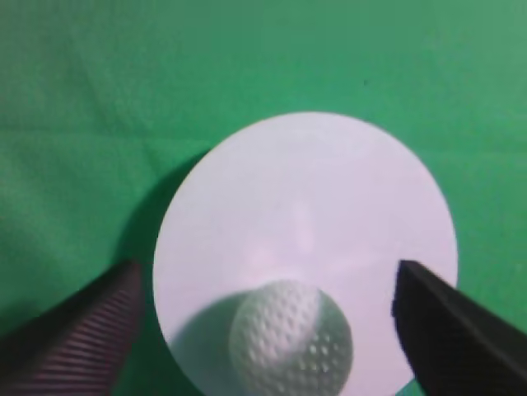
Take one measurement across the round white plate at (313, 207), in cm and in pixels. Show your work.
True span ≈ 12.4 cm
Opposite edges: (155, 254), (456, 254)
Span in the image = 456 - 155 = 301 px
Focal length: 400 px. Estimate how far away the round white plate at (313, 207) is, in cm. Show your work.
Depth = focal length · true span / span in the image = 400 · 12.4 / 301 = 16.5 cm
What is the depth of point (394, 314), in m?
0.122
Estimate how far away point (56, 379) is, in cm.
7.4
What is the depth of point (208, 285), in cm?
16.4
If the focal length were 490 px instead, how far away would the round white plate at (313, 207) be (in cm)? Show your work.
Depth = focal length · true span / span in the image = 490 · 12.4 / 301 = 20.2 cm
